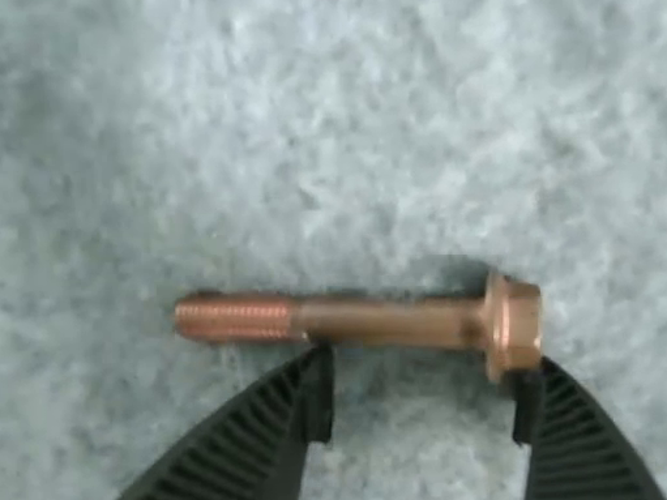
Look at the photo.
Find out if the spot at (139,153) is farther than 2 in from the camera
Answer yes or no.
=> Yes.
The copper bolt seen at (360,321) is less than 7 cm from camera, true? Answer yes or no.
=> No.
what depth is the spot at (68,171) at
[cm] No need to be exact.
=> 12 cm.
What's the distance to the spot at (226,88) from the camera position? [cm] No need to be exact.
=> 11 cm.
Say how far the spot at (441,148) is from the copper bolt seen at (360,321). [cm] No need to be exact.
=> 4 cm.
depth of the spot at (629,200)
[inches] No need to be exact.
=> 4 in.
